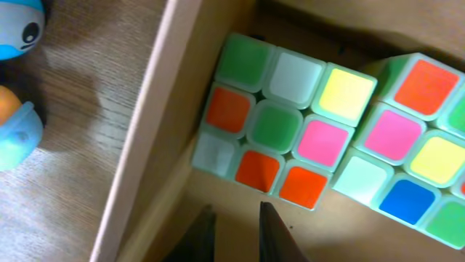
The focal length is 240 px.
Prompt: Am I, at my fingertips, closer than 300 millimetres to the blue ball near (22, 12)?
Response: yes

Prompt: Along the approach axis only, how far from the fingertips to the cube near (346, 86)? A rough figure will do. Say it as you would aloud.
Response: eleven millimetres

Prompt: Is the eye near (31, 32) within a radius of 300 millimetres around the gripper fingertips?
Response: yes

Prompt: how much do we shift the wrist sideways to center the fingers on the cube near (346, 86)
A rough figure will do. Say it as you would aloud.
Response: right by forty-one millimetres

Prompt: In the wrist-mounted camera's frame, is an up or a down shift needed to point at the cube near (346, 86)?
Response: up

